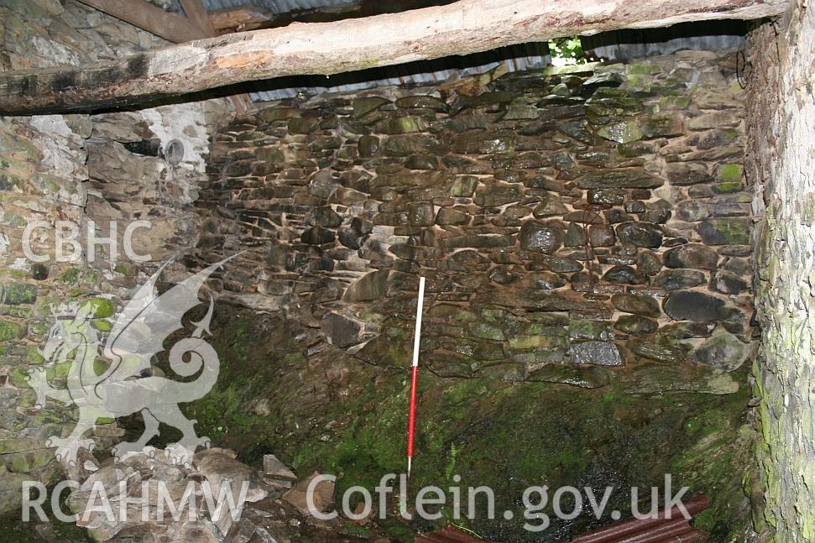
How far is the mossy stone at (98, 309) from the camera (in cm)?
479.7
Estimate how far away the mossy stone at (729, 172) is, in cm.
397.1
